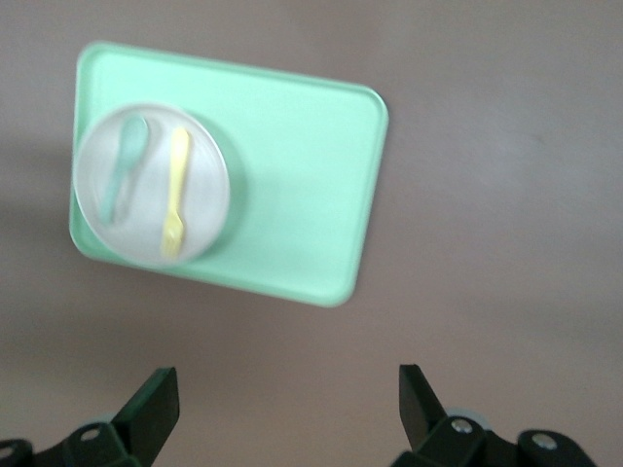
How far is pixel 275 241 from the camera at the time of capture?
0.473 m

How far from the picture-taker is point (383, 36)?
0.419 m

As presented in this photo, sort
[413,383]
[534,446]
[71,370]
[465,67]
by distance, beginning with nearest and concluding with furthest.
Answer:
[534,446]
[413,383]
[465,67]
[71,370]

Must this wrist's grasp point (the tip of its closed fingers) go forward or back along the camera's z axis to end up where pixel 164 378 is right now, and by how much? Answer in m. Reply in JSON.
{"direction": "back", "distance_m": 0.027}

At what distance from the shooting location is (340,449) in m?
0.518

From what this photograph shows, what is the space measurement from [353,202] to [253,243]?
0.444 feet

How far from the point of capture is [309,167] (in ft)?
1.486

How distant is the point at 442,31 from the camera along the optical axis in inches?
16.21

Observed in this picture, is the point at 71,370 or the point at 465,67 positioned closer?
the point at 465,67

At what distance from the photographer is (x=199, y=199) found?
0.471 meters

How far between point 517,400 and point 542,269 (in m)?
0.174

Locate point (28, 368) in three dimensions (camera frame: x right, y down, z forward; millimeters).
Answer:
(-418, 195, 546)

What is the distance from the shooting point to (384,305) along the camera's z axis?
0.475m

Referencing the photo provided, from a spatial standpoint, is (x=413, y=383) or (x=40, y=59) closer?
(x=413, y=383)

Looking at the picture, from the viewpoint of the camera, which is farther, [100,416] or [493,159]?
[100,416]

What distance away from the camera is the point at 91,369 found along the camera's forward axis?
0.537 m

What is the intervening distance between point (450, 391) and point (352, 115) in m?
0.370

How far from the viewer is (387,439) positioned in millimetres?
508

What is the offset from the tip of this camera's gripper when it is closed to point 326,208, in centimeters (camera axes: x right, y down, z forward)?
(2.6, -9.2, 29.5)

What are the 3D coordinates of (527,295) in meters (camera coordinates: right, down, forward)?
(0.259, 0.073, 0.454)

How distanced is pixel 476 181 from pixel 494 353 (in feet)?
0.715

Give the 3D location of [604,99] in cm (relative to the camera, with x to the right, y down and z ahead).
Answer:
(31.7, -14.8, 40.7)

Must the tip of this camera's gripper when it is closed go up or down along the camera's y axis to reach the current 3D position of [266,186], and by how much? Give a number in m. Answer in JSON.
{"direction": "up", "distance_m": 0.119}

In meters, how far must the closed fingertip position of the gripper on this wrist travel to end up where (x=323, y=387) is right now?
0.371

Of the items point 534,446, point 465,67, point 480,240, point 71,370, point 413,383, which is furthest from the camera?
point 71,370

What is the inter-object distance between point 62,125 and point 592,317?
69.8 cm

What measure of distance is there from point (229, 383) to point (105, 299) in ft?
0.677
